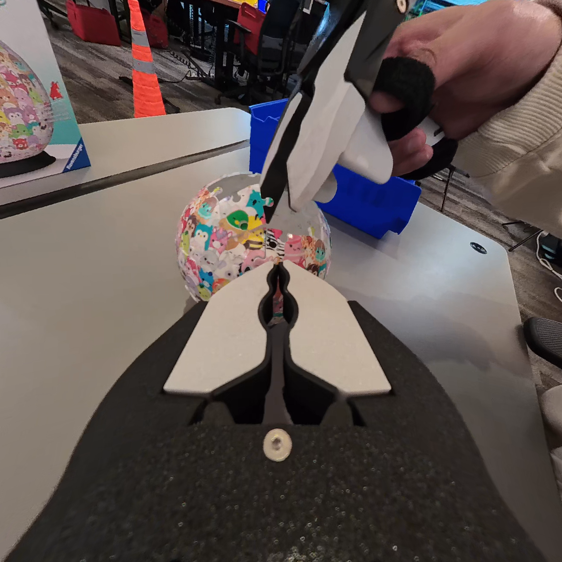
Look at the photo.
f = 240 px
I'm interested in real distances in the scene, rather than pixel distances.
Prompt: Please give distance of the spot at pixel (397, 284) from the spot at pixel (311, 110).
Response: 28.4 cm

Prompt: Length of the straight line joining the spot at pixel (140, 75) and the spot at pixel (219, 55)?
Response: 185.0 cm

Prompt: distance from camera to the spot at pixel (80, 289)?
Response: 21.6 cm

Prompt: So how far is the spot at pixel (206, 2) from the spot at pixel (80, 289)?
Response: 344.2 cm

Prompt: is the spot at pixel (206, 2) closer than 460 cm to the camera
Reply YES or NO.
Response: YES

